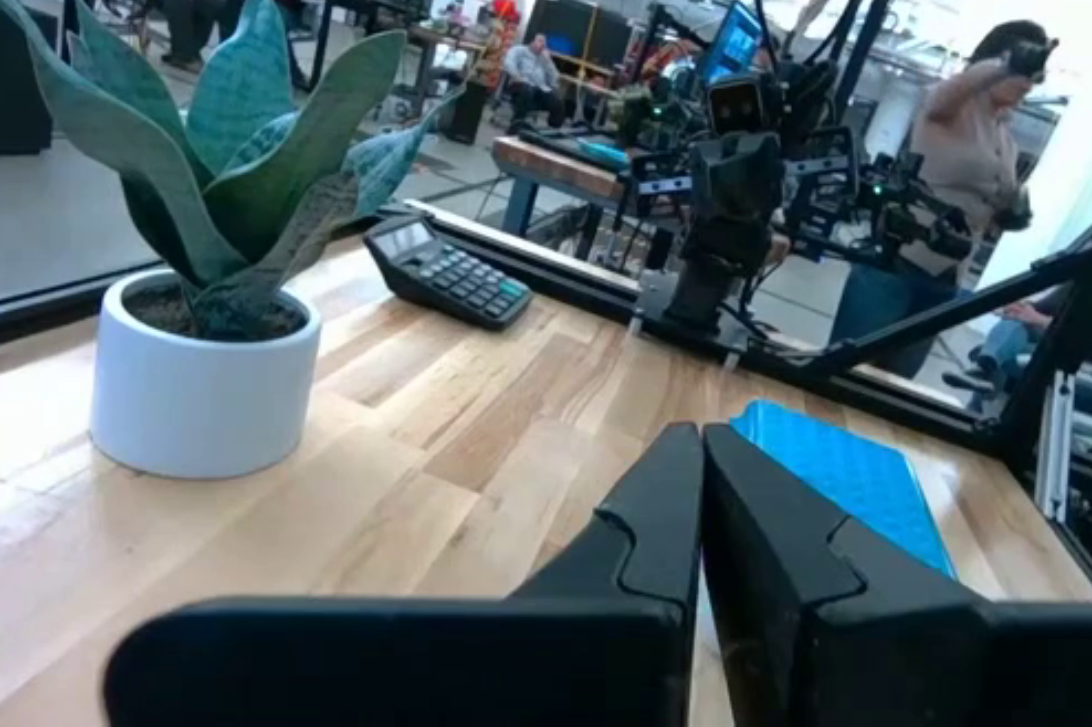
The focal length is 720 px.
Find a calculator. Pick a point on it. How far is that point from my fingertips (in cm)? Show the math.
Where the fingertips would meet: at (712, 461), depth ≈ 11.0 cm
Calculator: at (436, 275), depth ≈ 66.2 cm
Ahead = object depth − fingertip depth = 66.2 − 11.0 = 55.2 cm
Right of the fingertips ≈ -20.4 cm
Down from the fingertips ≈ -7.6 cm
Straight-line distance = √(ahead² + right² + down²) = √(55.2² + (-20.4)² + (-7.6)²) = 59.3 cm
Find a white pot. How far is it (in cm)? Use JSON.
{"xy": [195, 398], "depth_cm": 33.4}
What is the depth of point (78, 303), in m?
0.442
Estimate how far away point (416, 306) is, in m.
0.644
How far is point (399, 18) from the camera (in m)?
4.611
